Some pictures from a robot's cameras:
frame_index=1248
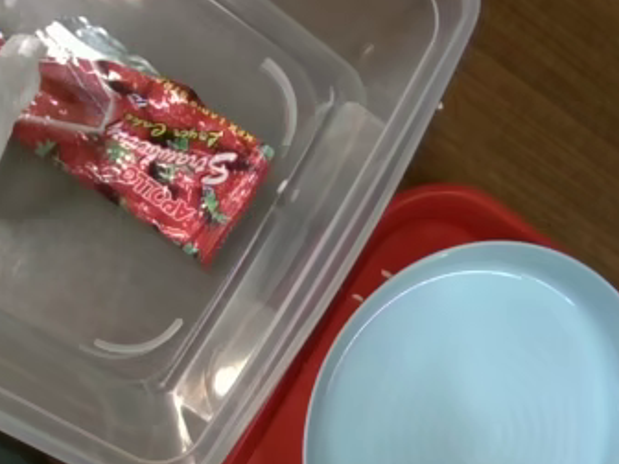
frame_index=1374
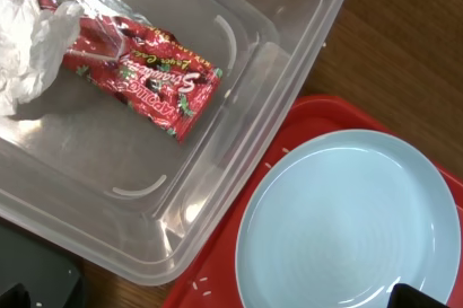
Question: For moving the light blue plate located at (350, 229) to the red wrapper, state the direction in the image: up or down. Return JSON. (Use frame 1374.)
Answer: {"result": "up"}

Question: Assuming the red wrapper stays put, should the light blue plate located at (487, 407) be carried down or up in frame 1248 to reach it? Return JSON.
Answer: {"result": "up"}

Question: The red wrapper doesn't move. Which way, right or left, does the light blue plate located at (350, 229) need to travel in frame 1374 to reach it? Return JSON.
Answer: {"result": "left"}

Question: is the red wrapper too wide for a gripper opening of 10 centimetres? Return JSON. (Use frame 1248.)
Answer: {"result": false}

